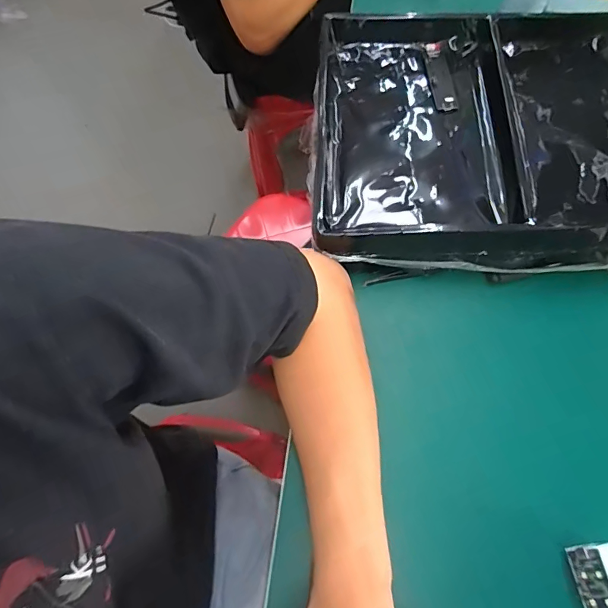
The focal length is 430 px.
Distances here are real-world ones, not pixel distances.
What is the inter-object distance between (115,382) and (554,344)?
362mm

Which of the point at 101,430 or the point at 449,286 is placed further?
the point at 449,286

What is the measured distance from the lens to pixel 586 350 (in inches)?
14.85

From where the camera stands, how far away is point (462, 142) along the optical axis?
415 mm

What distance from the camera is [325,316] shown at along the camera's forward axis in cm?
34.3

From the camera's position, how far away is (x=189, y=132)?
6.047 feet

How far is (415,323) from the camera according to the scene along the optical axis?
0.42 metres

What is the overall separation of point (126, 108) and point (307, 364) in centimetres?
183.7

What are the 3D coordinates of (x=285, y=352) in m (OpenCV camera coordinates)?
(-0.012, 0.037, 0.342)

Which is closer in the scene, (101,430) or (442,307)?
(101,430)

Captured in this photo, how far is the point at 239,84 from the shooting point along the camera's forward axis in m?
0.91

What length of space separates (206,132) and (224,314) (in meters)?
1.77

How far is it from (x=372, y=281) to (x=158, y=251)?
221 mm

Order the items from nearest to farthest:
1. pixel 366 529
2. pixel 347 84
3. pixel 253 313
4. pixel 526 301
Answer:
pixel 253 313, pixel 366 529, pixel 526 301, pixel 347 84

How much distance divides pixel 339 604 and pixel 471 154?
1.289ft

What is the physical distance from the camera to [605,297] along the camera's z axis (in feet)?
1.23

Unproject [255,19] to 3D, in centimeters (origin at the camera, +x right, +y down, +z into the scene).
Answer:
(-6.0, -36.3, 53.7)

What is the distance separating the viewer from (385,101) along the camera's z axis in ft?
1.44

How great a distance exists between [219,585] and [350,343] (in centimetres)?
32.6

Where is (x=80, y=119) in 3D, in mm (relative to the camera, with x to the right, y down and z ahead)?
(-873, -735, 1766)

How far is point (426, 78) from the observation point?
1.457ft

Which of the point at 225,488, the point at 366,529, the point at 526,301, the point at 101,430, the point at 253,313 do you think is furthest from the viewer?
the point at 225,488

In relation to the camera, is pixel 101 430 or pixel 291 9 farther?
pixel 291 9
